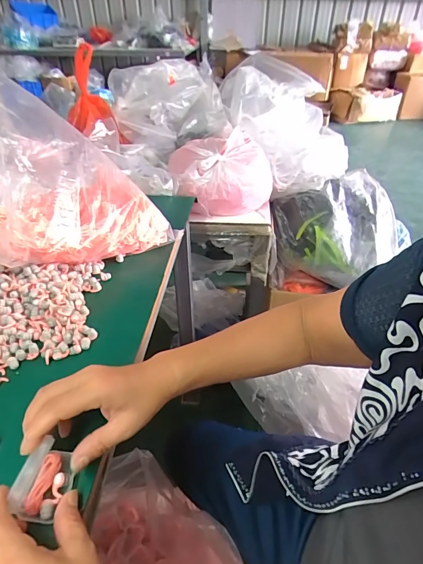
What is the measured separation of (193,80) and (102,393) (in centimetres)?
89.6

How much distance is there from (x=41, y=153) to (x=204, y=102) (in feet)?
1.76

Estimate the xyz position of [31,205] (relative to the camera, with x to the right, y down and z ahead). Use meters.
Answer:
(-0.238, -0.101, 0.472)

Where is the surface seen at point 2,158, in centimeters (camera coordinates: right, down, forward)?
(-26.4, -15.5, 44.9)

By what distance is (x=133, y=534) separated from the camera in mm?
660

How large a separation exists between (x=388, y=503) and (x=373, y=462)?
2.8 centimetres

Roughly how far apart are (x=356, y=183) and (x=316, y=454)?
0.69m

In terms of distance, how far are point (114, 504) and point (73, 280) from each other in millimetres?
461

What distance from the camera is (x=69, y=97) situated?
39.63 inches

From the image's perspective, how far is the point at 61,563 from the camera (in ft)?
0.76

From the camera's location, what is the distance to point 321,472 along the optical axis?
419mm

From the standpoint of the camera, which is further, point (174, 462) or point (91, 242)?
point (174, 462)

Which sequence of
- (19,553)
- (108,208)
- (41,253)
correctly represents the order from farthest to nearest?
(108,208)
(41,253)
(19,553)

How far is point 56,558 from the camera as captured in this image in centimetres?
23.5

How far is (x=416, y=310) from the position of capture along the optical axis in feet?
0.86

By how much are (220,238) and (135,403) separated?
0.59 metres

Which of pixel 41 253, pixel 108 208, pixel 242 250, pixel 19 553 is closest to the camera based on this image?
pixel 19 553

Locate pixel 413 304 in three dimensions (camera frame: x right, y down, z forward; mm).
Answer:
(149, 17, 263)

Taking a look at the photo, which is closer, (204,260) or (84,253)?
(84,253)

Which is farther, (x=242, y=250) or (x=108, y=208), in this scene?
(x=242, y=250)

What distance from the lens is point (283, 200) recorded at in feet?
3.09

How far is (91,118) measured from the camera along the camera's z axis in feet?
2.94

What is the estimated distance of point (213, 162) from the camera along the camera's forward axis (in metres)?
0.79
